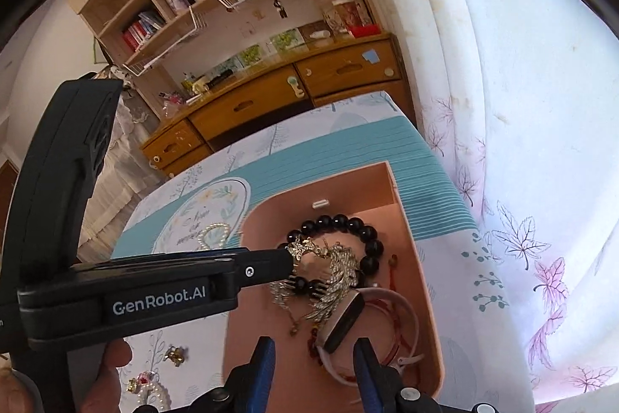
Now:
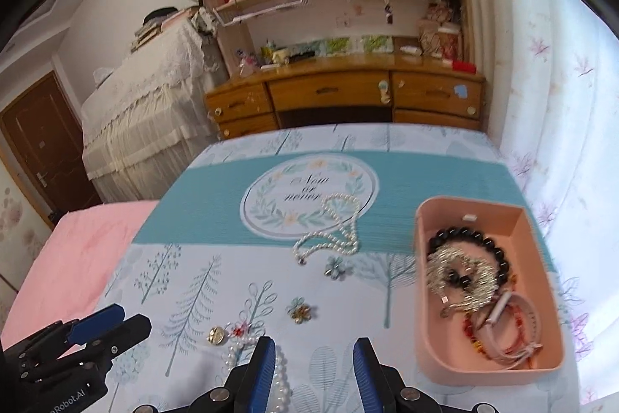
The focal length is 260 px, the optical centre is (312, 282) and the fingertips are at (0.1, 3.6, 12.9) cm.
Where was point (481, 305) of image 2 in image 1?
[330, 313]
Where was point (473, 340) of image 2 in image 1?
[320, 363]
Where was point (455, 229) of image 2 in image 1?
[309, 223]
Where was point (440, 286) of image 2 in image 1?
[284, 298]
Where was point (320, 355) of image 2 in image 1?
[190, 395]
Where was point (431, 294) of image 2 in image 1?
[280, 310]
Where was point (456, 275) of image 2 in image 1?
[303, 281]
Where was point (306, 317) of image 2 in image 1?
[180, 359]
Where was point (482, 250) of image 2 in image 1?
[347, 236]
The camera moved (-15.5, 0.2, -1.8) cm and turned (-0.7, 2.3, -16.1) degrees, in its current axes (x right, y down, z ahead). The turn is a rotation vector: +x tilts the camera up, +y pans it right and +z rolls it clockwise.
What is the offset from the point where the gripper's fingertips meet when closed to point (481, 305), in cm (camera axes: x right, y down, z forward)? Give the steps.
Match in image 1: (330, 313)
Lens distortion: too large to triangulate
Depth by eye ≈ 19.7 cm
Right of the camera ≈ 15.2 cm
Down from the camera ≈ 2.1 cm
From the fingertips = (right, down, depth) - fingertips = (15.2, 2.1, 19.7) - (0.1, 3.6, 12.9) = (15.1, -1.5, 6.8) cm
Would the fingertips close on that exact spot? no
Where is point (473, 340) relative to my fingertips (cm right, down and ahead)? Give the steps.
Match in image 1: (320, 363)
Lens distortion: too large to triangulate
Depth by eye ≈ 19.0 cm
Right of the camera ≈ 14.0 cm
Down from the camera ≈ 5.1 cm
From the fingertips = (right, down, depth) - fingertips = (14.0, 5.1, 19.0) - (0.1, 3.6, 12.9) = (13.9, 1.5, 6.1) cm
Would the fingertips close on that exact spot? no
